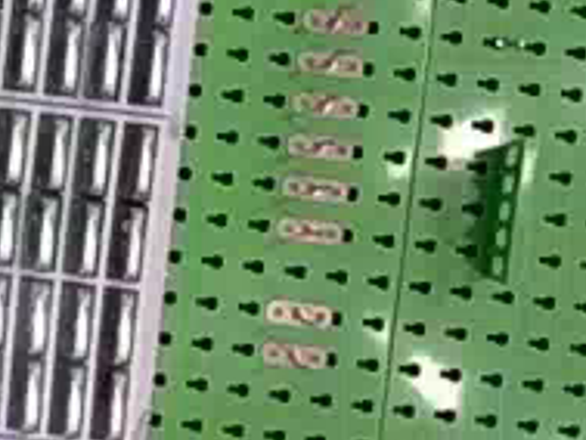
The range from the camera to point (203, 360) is 79 centimetres.
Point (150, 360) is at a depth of 74 centimetres.
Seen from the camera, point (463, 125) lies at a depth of 81 centimetres.
